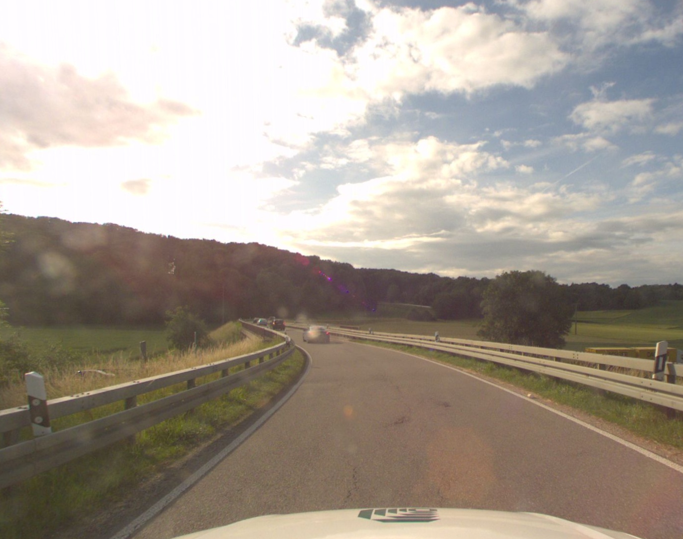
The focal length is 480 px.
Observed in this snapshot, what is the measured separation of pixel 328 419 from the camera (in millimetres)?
8025

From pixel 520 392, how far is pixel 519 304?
4638 cm

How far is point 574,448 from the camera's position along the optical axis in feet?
17.2

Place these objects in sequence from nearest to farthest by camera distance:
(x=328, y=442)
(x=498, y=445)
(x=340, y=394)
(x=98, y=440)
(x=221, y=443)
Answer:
(x=98, y=440)
(x=498, y=445)
(x=328, y=442)
(x=221, y=443)
(x=340, y=394)

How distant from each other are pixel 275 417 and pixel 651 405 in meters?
6.02

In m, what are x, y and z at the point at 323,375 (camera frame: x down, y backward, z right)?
(3.45, -15.68, -0.49)

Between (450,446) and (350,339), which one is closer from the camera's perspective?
(450,446)

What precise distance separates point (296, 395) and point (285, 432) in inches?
163

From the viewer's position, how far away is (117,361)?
10.7 m

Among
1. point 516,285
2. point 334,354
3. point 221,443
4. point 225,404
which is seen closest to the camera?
point 221,443

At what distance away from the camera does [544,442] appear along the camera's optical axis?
5637 millimetres

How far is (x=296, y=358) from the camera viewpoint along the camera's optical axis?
2323cm

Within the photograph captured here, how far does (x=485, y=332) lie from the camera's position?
52320mm

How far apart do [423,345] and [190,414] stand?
56.4 ft

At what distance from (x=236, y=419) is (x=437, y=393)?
14.3ft

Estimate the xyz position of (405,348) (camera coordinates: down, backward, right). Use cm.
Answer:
(456, -2764, 389)

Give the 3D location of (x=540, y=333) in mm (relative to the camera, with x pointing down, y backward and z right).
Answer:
(6751, -50125, 21887)

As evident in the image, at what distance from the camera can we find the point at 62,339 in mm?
12807

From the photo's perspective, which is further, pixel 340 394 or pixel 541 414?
pixel 340 394

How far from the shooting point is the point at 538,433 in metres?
6.05

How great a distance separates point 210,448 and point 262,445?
0.73 m

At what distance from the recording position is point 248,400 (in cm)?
1037

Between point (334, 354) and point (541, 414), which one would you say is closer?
point (541, 414)
